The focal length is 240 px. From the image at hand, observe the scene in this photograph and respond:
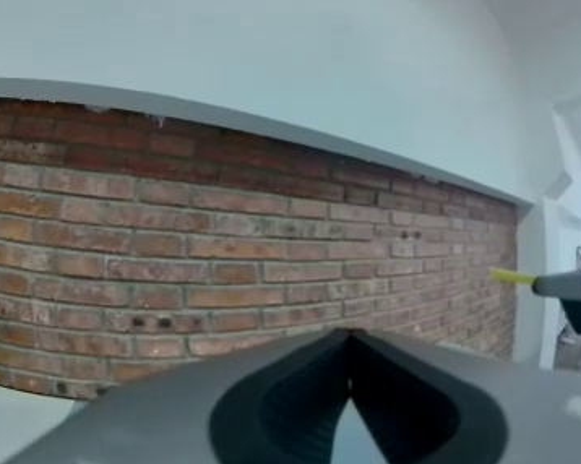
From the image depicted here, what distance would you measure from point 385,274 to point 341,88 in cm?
56.5

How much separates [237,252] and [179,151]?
266 millimetres

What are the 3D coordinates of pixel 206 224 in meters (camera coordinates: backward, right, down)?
(-0.566, -0.190, -0.015)

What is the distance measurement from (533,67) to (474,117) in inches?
46.25

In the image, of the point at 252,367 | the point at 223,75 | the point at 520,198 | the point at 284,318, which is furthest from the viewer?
the point at 520,198

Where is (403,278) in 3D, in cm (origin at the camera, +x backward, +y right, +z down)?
(-76.9, 37.4, 16.3)

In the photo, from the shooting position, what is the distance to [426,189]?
2.712 ft

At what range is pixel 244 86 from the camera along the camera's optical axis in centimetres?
45.9

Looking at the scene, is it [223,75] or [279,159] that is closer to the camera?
[223,75]

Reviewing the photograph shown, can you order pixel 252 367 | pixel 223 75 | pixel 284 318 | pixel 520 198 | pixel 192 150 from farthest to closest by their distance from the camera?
1. pixel 520 198
2. pixel 284 318
3. pixel 192 150
4. pixel 223 75
5. pixel 252 367

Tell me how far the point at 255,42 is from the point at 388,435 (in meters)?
0.640

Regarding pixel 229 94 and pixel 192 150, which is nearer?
pixel 229 94

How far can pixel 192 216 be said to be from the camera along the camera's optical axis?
0.555 m

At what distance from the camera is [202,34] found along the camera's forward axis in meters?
0.425

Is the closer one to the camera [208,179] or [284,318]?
[208,179]

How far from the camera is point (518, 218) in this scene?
1150mm

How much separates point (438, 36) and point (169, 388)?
4.120ft

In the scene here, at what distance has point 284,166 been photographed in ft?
2.073

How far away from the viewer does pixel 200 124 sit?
55.9 cm

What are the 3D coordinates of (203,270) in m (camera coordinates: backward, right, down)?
(-0.560, -0.196, 0.086)

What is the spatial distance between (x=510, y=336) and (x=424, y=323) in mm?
966

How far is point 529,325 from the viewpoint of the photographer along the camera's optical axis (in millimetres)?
1054

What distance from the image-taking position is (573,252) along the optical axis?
206.9 cm
